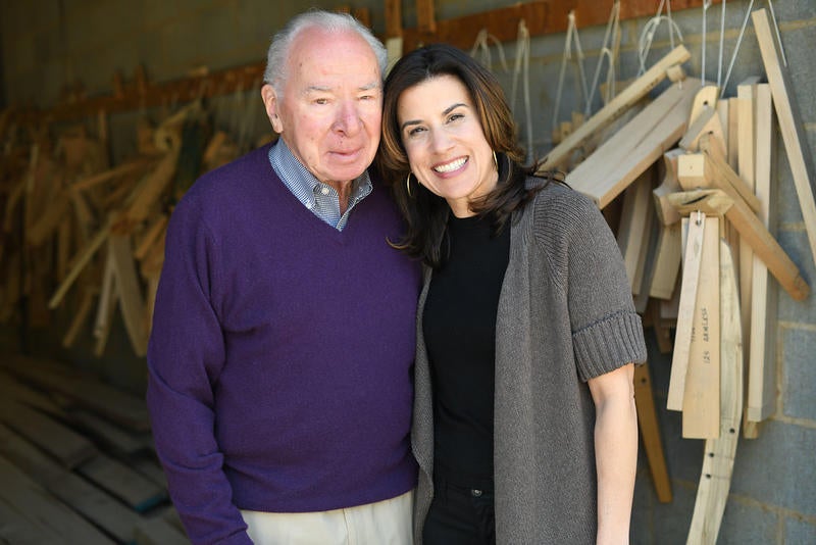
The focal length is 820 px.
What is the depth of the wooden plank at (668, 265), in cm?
204.5
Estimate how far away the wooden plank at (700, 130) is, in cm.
192.1
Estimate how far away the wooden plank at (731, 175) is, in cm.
187.0
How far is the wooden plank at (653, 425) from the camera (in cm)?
220.5
